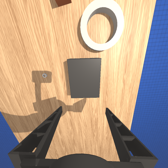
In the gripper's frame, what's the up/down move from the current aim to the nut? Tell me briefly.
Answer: Shift 5.5 cm up to line up.
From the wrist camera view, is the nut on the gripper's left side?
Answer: Yes
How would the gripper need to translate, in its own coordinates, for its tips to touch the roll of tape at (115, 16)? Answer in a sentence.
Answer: 7.5 cm to the right, 20.9 cm up and 8.5 cm forward to get there.
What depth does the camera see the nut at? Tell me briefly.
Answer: That's 25.4 cm.
